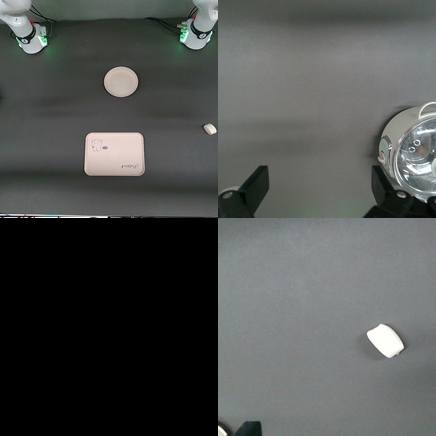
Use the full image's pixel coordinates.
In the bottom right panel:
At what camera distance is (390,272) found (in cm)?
54.4

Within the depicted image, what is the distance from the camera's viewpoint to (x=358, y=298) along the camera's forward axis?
22.03 inches

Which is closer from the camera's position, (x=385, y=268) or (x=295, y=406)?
(x=385, y=268)

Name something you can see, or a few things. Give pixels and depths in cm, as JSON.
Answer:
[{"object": "bun", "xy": [384, 340], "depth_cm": 54.2}]

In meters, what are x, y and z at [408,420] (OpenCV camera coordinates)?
(0.145, 0.166, 0.577)

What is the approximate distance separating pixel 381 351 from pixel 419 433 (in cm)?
17.0

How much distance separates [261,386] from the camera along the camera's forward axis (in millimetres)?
612

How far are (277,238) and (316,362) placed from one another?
221 millimetres

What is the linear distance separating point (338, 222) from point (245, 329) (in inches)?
9.59

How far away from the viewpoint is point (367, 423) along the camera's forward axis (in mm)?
590

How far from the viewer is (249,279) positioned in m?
0.586

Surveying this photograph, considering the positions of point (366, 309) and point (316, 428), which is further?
point (316, 428)

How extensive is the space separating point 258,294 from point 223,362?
0.137 meters

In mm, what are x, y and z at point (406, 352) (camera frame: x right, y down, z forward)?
(138, 45, 560)

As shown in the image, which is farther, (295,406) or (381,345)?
(295,406)

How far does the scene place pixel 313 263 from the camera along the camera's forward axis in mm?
563

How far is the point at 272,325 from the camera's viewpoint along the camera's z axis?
59.1 cm

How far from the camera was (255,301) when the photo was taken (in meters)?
0.590
